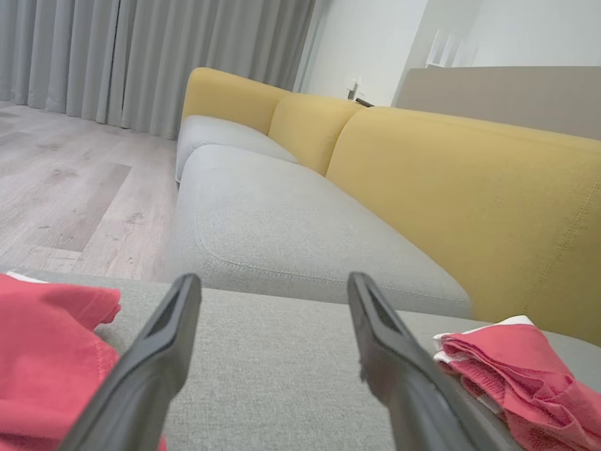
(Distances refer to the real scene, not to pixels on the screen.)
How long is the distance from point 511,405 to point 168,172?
2.220 meters

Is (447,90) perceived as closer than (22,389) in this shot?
No

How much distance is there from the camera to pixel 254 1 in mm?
3262

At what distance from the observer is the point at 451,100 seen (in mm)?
1535

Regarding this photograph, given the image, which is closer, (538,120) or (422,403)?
(422,403)

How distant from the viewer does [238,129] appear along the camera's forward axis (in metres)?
2.252

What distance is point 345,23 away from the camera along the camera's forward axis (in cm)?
264.8

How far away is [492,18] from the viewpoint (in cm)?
178.0

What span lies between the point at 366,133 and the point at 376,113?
0.094 metres

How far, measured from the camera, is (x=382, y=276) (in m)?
0.662

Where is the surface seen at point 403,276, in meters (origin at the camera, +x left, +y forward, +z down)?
(-0.186, 0.688, 0.093)

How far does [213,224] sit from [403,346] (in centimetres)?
60.2

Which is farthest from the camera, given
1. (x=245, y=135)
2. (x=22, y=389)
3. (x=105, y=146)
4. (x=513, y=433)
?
(x=105, y=146)

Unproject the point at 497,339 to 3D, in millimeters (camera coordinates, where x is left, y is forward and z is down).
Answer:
(-171, 330, 100)

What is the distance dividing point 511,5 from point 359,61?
2.733 feet

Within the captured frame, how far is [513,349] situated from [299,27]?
3.639 m

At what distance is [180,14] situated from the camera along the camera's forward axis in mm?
3120

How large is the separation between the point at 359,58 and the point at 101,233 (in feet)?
5.939

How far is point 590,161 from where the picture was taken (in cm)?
70.7

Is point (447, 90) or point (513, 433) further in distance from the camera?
point (447, 90)

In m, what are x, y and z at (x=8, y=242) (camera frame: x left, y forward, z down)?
(0.840, 1.007, 0.047)

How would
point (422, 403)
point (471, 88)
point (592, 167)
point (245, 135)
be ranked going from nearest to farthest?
1. point (422, 403)
2. point (592, 167)
3. point (471, 88)
4. point (245, 135)

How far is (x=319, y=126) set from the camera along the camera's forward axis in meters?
1.840
